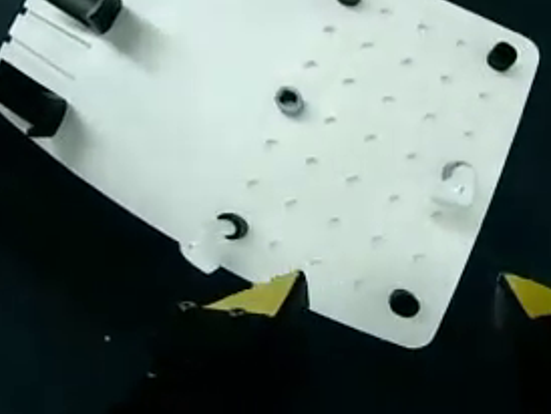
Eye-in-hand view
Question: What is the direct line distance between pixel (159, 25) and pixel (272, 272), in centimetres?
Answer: 13.5 centimeters

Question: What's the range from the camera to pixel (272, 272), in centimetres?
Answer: 18.9 centimeters

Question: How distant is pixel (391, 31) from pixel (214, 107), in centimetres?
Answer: 9.2 centimeters

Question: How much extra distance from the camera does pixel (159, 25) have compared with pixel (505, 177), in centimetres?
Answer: 2.7 centimeters

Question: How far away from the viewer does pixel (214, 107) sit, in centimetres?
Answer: 19.6 centimeters

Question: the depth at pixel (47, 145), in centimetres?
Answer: 21.6 centimeters

